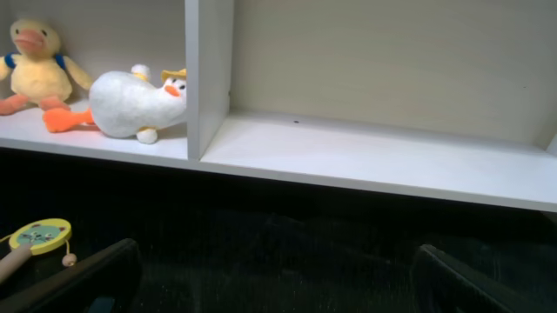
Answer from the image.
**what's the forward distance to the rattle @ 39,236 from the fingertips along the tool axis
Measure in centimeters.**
13.3 cm more.

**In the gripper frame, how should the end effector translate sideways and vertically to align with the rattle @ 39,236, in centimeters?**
The gripper should go 23.8 cm to the left and 12.7 cm down.

